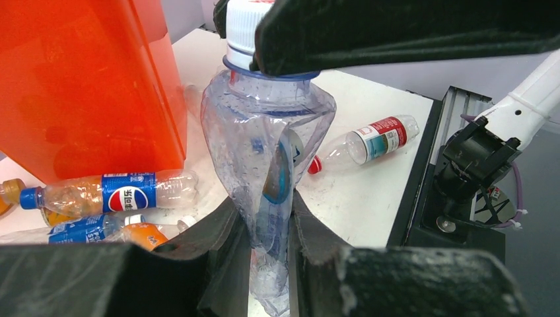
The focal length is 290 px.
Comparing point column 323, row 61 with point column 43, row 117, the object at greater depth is point column 43, row 117.
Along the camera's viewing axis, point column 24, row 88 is 323 millimetres out.
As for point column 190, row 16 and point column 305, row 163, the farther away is point column 190, row 16.
